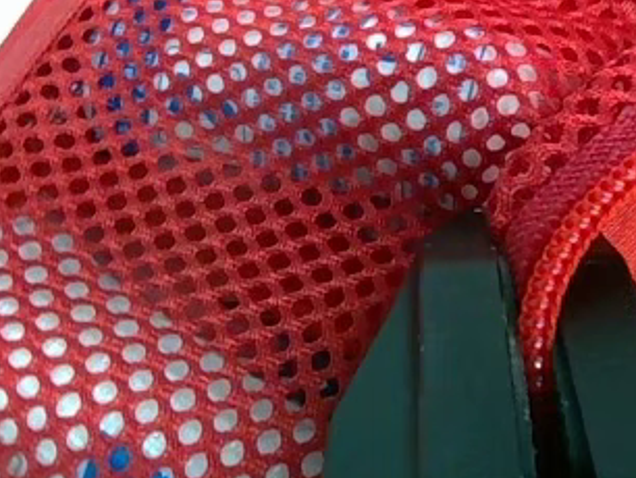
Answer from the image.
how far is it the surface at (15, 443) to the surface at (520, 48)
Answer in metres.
0.071m or so.
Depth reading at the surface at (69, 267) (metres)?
Approximately 0.101m.
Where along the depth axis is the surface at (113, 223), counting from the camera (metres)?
Somewhere near 0.103m.
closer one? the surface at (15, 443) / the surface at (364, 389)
The surface at (364, 389), by the look of it.
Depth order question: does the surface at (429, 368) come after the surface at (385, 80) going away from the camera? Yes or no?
No.
